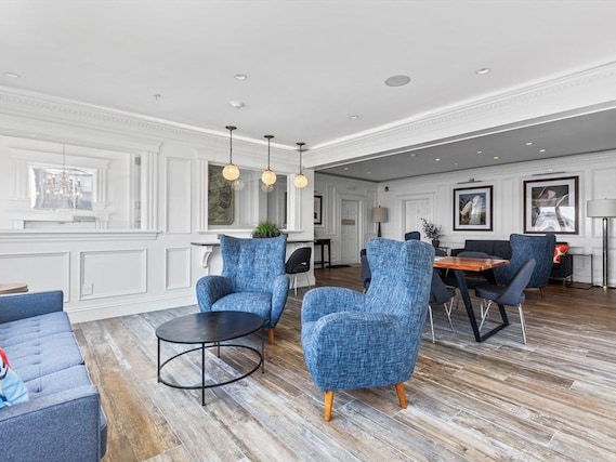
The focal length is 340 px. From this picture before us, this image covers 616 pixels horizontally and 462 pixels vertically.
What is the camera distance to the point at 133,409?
209 centimetres

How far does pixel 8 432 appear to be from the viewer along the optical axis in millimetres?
999

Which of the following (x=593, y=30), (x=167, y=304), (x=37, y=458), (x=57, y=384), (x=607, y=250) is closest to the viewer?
(x=37, y=458)

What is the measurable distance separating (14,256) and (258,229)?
2847 millimetres

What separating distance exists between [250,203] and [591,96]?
4625mm

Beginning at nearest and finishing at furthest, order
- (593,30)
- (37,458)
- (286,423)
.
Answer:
(37,458) → (286,423) → (593,30)

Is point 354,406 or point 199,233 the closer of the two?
point 354,406

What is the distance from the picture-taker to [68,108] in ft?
12.9

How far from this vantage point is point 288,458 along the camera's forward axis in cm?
163

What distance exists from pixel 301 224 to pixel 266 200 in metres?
0.76

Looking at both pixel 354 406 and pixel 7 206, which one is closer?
pixel 354 406

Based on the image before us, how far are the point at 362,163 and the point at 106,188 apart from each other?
476 centimetres

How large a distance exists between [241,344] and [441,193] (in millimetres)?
7016

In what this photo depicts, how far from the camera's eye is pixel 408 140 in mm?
4518

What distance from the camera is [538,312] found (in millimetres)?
4219

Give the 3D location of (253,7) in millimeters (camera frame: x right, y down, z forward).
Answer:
(-346, -1443, 2201)

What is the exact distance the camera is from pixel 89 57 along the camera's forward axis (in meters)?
2.89

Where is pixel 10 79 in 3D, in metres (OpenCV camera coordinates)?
(-2.83, -1.44, 3.34)

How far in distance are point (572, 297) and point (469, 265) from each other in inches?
126

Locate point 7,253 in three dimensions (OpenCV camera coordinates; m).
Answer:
(-3.18, 0.24, 3.72)

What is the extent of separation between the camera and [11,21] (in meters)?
2.39

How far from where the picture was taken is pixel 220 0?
215cm

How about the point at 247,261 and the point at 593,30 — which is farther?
the point at 247,261
